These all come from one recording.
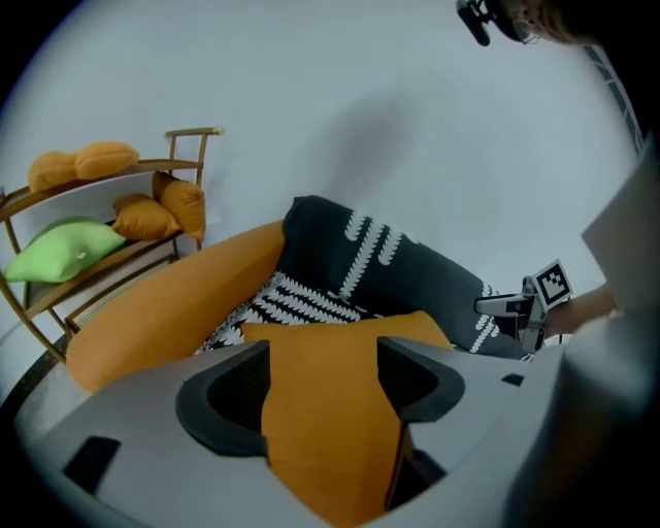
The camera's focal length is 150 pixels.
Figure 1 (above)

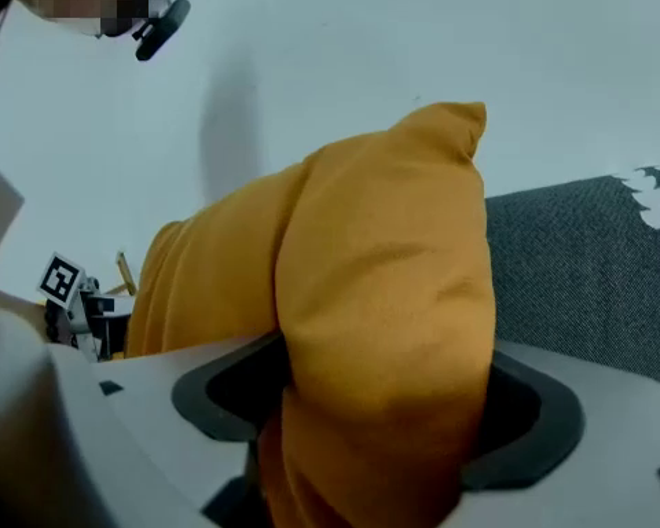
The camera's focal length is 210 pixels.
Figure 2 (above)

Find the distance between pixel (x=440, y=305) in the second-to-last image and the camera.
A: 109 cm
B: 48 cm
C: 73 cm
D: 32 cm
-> B
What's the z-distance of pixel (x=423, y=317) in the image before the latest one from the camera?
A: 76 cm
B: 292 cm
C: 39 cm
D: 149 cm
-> C
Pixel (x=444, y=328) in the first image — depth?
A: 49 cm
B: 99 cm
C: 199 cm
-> A
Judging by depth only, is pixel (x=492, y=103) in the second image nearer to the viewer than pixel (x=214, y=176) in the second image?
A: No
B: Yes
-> B
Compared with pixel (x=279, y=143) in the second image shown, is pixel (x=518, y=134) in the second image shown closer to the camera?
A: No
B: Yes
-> B
